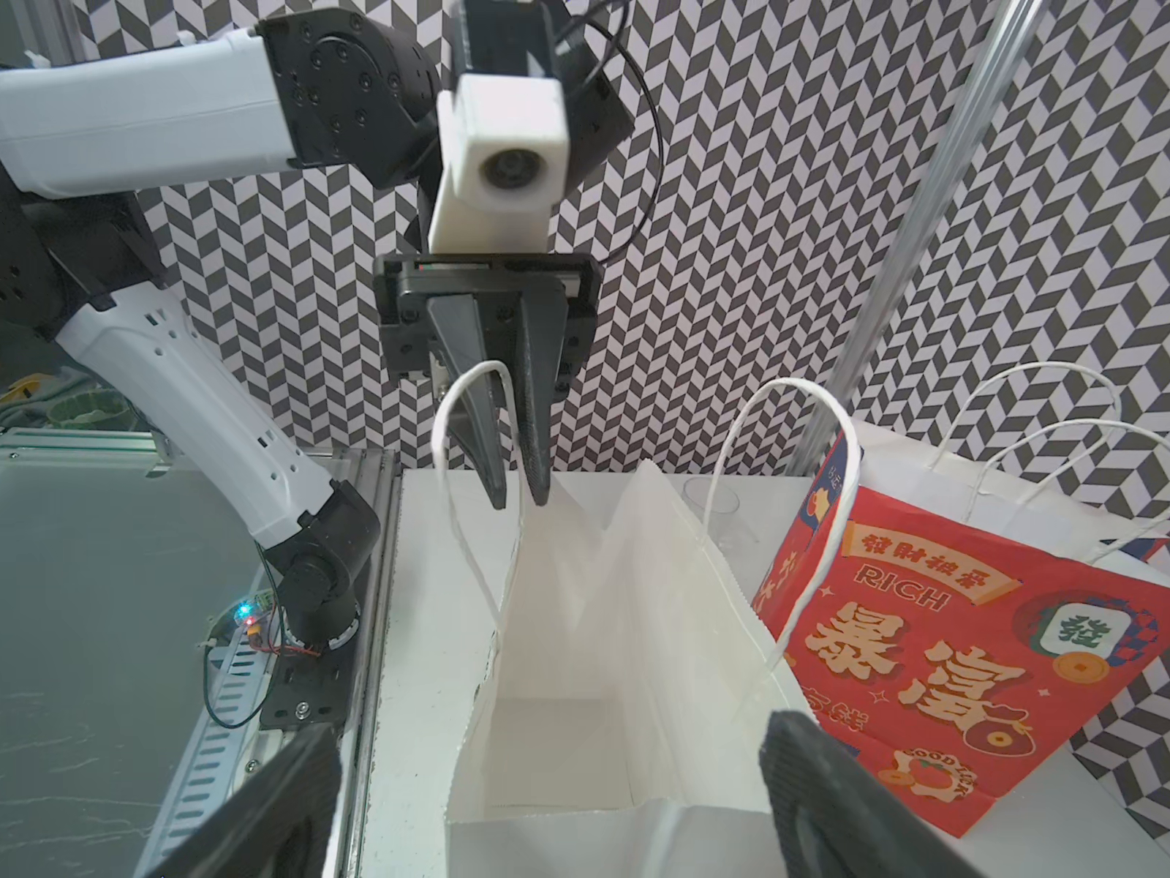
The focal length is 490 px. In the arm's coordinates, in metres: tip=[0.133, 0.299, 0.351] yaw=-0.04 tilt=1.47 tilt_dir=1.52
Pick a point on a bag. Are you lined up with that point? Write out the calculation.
Bag: pixel (964, 644)
Where the gripper would land if it went straight down: below the picture
Gap right in the picture ≈ 0.333 m
Gap up in the picture ≈ 0.179 m
Picture right, in the arm's axes = (cos(yaw), sin(yaw)) = (cos(-0.04), sin(-0.04)) = (0.999, -0.040)
Picture up, in the arm's axes = (-sin(yaw), cos(yaw)) = (0.040, 0.999)
Move = gap right · picture right + gap up · picture up = 0.333 · (0.999, -0.040) + 0.179 · (0.040, 0.999) = (0.340, 0.166) m
New position = tip + move = (0.133, 0.299) + (0.340, 0.166) = (0.473, 0.465) m
Distance to move = √(0.340² + 0.166²) = 0.378 m
Lined up (within 0.02 m)? 0.378 ≥ 0.02, so no
